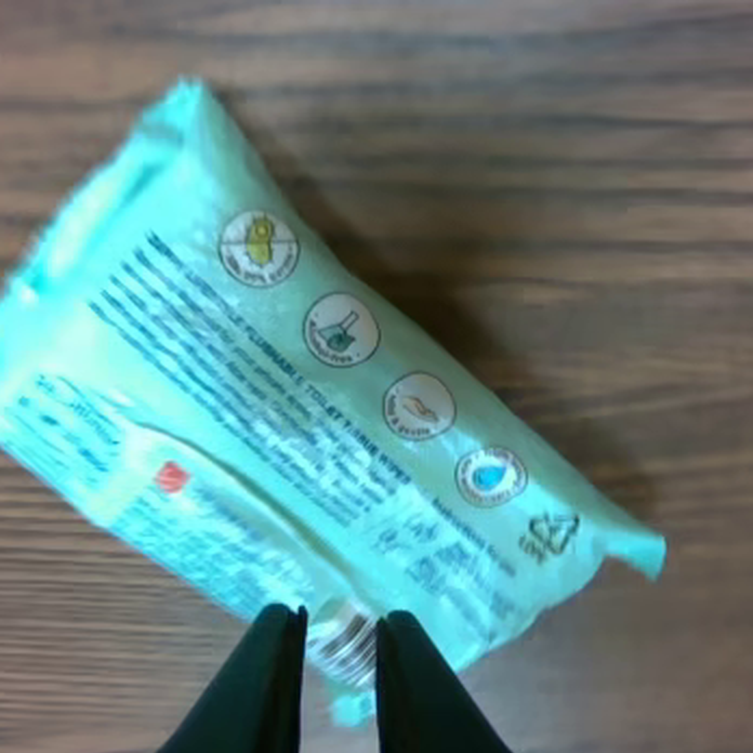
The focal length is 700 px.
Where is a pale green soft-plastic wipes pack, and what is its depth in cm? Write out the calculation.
Pixel: (247, 418)
Opposite edges: (55, 224), (488, 651)
Size in pixels = √((488 − 55)² + (651 − 224)²) = 608 px
Physical size ≈ 11.4 cm
Distance from the camera = focal length × physical size / size in pixels = 700 × 11.4 / 608 = 13.1 cm
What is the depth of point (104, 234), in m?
0.11
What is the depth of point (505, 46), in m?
0.12
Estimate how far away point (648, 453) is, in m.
0.14
